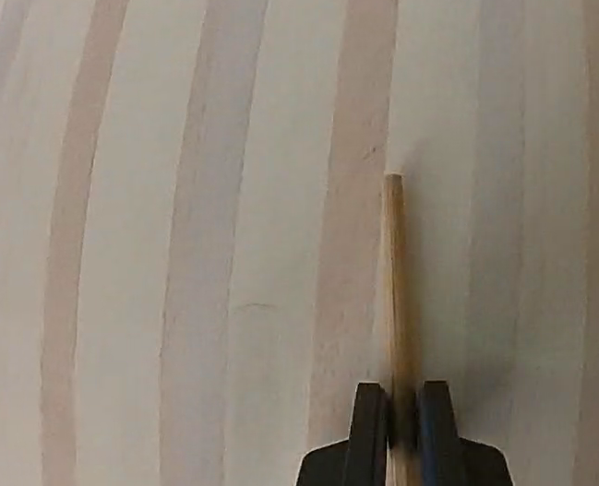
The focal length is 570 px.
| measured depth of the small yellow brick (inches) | Small yellow brick not found |
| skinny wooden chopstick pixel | x=393, y=271 |
